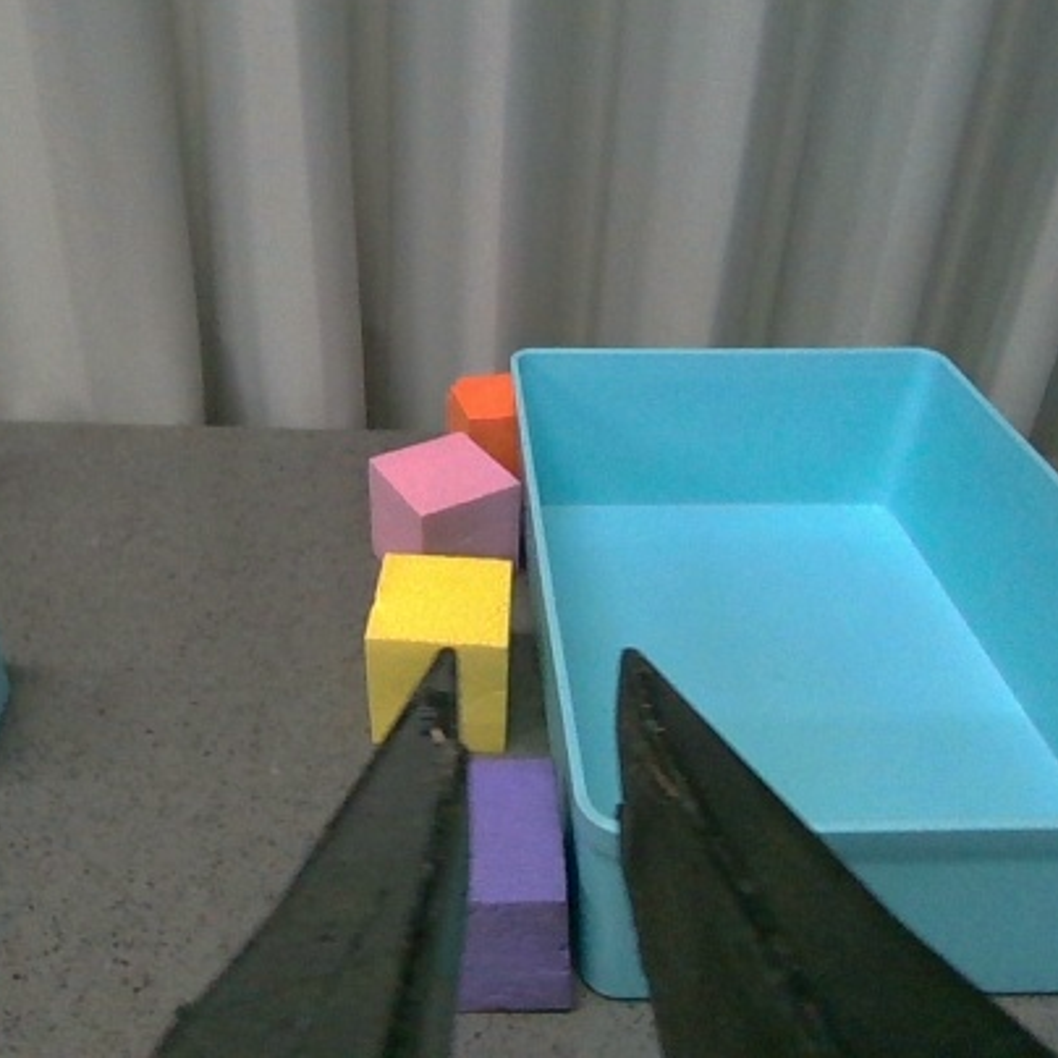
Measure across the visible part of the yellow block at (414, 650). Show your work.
Real size ≈ 5.9 cm
Edge pixels: (364, 649), (506, 654)
Size in pixels = √((506 - 364)² + (654 - 649)²) = 142 px
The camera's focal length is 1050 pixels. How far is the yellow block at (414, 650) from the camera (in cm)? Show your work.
Depth = focal length · real size / size in pixels = 1050 · 5.9 / 142 = 43.6 cm
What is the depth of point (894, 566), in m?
0.575
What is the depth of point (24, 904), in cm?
39.6
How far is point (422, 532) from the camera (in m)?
0.514
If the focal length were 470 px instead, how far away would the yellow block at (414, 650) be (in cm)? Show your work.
Depth = focal length · real size / size in pixels = 470 · 5.9 / 142 = 19.5 cm
